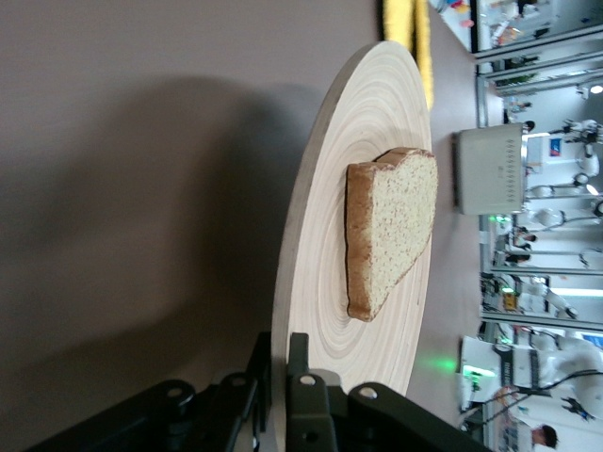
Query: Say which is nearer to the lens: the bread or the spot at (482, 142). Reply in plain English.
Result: the bread
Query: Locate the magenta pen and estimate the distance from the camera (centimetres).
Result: I'd need a view that shows the magenta pen, and this one doesn't.
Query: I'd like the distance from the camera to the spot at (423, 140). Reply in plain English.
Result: Around 32.8 cm.
